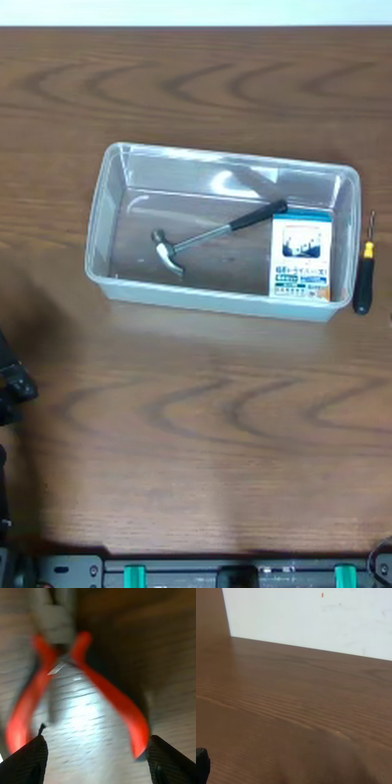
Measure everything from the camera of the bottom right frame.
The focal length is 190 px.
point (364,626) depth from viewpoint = 0.528 m
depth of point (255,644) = 0.660 m
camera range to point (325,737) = 0.318 m
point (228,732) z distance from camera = 0.335 m
